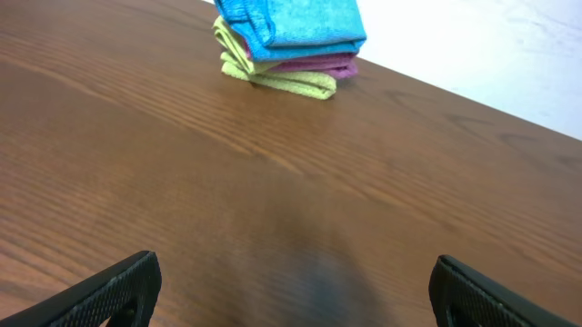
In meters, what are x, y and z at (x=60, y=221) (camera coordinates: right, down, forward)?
(-0.180, 0.044, 0.226)

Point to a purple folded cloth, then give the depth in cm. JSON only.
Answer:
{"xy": [314, 64], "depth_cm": 39.9}

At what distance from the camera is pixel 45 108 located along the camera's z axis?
0.979ft

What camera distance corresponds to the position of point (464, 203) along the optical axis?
0.349 m

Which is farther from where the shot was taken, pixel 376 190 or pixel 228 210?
pixel 376 190

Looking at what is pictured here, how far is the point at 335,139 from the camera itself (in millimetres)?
376

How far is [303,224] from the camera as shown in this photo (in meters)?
0.276

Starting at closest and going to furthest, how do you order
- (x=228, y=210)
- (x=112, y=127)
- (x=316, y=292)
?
(x=316, y=292), (x=228, y=210), (x=112, y=127)

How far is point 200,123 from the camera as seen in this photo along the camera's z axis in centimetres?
33.7

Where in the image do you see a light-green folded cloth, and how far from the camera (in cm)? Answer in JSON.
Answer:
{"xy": [283, 83], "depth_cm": 41.6}

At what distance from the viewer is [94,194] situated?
0.247 m

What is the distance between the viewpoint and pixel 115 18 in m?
0.453

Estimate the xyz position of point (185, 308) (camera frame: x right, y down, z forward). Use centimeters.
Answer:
(-7.6, 10.1, 20.5)

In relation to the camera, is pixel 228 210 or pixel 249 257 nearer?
pixel 249 257

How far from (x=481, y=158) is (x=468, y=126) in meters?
0.079

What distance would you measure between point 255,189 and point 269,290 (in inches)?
3.88

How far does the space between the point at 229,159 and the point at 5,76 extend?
0.259 metres

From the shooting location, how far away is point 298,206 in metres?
0.289

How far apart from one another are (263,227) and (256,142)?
0.364 ft
